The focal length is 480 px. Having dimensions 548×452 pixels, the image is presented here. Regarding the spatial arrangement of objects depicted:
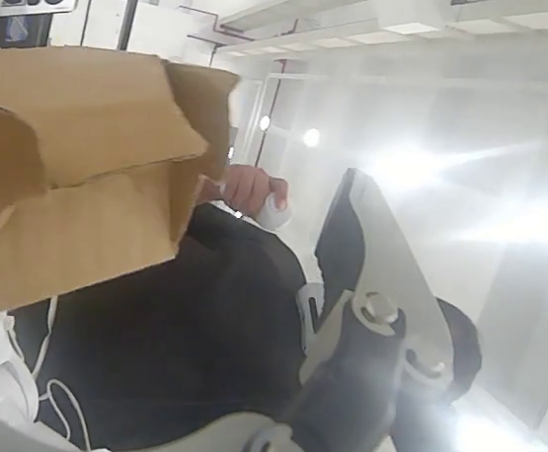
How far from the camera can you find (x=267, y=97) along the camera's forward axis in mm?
8038

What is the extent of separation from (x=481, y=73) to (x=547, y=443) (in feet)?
12.147

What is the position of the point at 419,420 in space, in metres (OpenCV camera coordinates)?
(0.022, 0.031, 0.090)

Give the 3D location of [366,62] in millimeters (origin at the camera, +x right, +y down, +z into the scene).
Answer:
(1254, -2203, 6792)

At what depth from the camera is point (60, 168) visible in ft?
0.292

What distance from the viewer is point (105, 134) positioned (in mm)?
99

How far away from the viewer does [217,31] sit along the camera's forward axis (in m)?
7.408

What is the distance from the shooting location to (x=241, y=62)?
8.001 meters

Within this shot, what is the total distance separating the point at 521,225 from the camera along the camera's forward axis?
5473mm

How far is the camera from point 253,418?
0.073m

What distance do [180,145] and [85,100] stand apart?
26 mm

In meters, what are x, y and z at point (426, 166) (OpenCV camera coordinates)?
(1.697, -0.710, 6.144)

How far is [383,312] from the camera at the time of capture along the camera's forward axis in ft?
0.314

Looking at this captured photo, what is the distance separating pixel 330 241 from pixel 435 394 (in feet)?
0.133

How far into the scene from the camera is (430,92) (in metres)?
6.231
